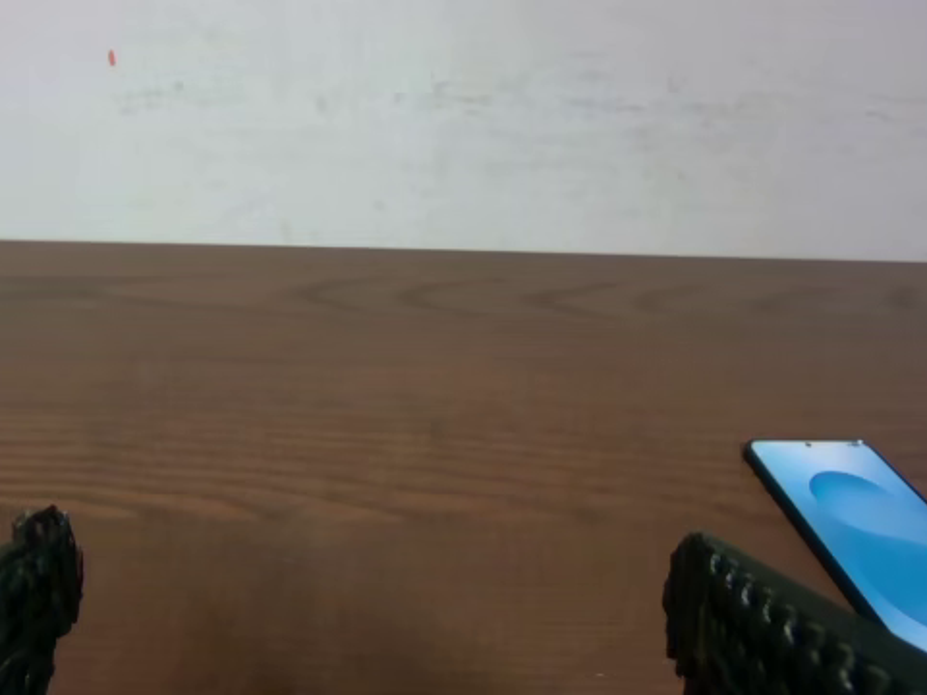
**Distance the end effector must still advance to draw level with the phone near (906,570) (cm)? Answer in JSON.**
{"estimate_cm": 14.6}

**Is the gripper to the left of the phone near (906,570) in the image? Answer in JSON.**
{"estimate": true}

